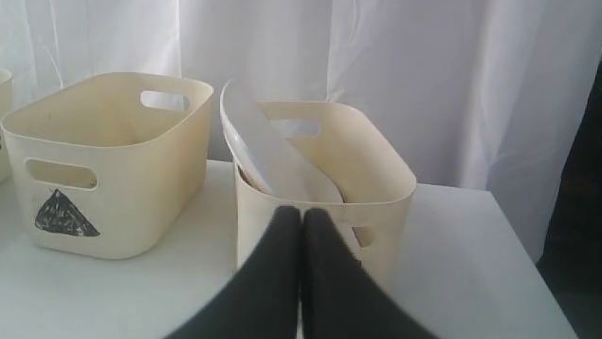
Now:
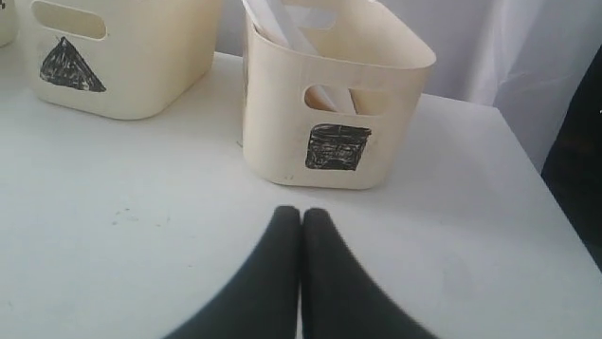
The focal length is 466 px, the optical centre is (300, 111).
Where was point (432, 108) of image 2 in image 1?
[426, 201]
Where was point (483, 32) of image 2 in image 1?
[467, 117]
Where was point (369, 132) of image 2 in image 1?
[360, 262]
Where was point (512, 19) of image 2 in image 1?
[492, 103]
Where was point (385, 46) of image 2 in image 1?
[369, 158]
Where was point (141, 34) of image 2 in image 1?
[131, 180]
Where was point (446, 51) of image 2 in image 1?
[434, 137]
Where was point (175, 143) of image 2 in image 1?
[171, 279]
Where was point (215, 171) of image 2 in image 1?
hidden
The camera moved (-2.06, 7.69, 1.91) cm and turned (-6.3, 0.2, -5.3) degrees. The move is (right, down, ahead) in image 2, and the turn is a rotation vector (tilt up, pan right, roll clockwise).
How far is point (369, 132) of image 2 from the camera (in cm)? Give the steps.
Match in image 1: (360, 262)
Lens distortion: small
Corrected for the turn = (360, 262) rotated by (6.3, -0.2, 5.3) degrees = (345, 212)
Shift in y = 212 − 132 = 80 px
Pixels from centre = 212 − 111 = 101 px
Depth = (focal length × move down − pixels from centre × move ahead) / shift = (466 × 7.69 − 101 × 1.91) / 80 = (3583.54 − 192.91) / 80 = 3390.63 / 80 = 42.4 cm
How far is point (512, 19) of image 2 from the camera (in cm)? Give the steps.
Match in image 1: (492, 103)
Lens distortion: small
Corrected for the turn = (492, 103) rotated by (6.3, -0.2, 5.3) degrees = (494, 69)
Shift in y = 69 − 19 = 50 px
Pixels from centre = 69 − 111 = -42 px
Depth = (focal length × move down − pixels from centre × move ahead) / shift = (466 × 7.69 − (-42) × 1.91) / 50 = (3583.54 − (-80.22)) / 50 = 3663.76 / 50 = 73.3 cm
